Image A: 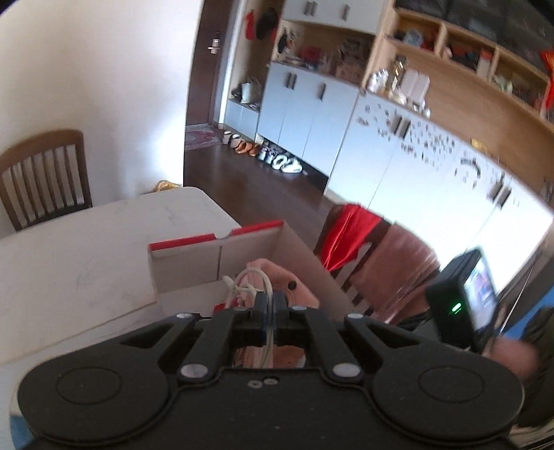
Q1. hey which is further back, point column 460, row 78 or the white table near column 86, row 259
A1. point column 460, row 78

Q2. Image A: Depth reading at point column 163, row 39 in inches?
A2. 29.5 inches

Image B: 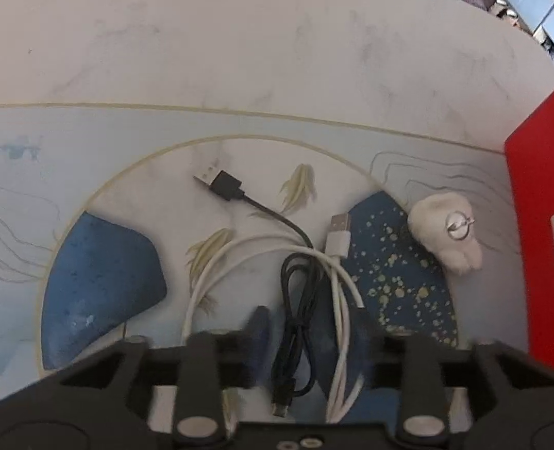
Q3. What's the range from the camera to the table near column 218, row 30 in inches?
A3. 10.8 inches

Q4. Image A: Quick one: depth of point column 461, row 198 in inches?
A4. 48.4 inches

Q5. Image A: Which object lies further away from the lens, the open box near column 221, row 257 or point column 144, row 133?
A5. point column 144, row 133

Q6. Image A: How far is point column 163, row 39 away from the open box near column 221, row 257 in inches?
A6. 39.1 inches

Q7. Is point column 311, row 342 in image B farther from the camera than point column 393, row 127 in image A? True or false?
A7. false

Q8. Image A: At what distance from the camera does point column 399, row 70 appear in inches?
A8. 55.0 inches

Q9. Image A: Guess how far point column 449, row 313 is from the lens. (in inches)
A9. 5.4 inches

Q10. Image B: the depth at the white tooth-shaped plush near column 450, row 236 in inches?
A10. 8.0 inches

